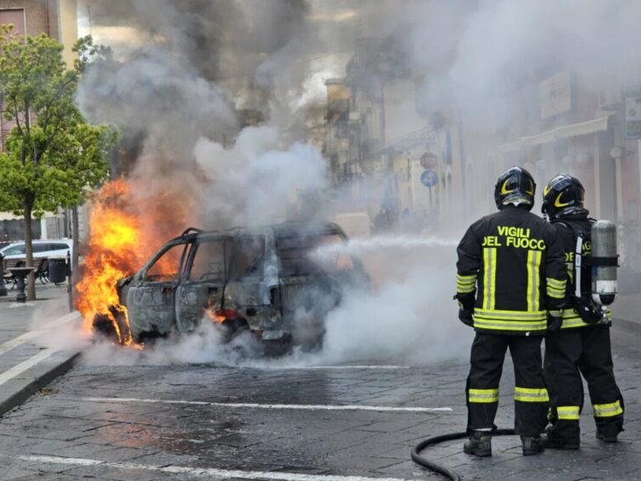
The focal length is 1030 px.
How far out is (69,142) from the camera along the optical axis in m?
20.6

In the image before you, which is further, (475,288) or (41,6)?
(41,6)

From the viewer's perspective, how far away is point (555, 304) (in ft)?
18.6

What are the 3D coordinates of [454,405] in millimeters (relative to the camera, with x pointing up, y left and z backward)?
(-1167, -946, -7254)

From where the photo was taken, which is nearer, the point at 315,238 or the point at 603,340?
the point at 603,340

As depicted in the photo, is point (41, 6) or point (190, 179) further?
point (41, 6)

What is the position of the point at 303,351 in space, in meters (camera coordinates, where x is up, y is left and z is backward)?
(-1.08, 0.17, -9.98)

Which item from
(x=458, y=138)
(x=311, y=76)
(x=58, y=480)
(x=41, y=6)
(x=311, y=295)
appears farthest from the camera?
(x=41, y=6)

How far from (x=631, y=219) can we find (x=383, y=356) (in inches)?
341

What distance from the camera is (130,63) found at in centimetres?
1459

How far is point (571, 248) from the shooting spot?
5.95 metres

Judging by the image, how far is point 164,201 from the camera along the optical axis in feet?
48.9

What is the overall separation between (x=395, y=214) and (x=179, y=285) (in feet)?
44.5

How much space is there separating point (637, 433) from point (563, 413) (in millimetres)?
666

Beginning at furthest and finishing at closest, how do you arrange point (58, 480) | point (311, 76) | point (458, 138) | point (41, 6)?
1. point (41, 6)
2. point (458, 138)
3. point (311, 76)
4. point (58, 480)

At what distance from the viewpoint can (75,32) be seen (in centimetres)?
1717

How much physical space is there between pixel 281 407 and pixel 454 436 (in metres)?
1.77

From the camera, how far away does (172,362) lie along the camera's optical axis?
10.4 meters

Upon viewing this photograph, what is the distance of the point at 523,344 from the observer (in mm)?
5680

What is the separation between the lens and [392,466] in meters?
5.51

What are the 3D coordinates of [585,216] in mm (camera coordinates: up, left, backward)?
(140, -1575, -6098)

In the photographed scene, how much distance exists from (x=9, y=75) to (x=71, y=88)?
45.6 inches

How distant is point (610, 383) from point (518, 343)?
70 centimetres
